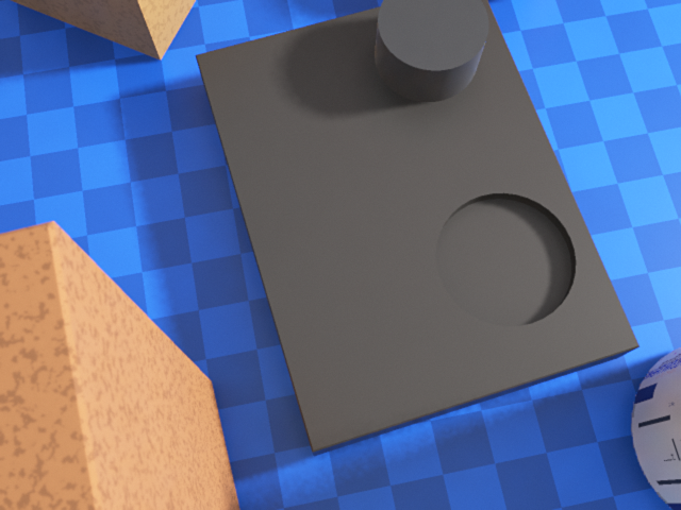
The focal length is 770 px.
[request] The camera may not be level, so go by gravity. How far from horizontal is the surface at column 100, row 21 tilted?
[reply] 90 degrees
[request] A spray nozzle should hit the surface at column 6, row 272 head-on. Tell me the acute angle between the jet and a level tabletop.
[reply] 90 degrees
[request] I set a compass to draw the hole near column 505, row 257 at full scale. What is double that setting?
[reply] 5 cm
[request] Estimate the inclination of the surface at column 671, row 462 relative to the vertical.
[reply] 0 degrees
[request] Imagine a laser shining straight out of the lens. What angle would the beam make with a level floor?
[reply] 72 degrees
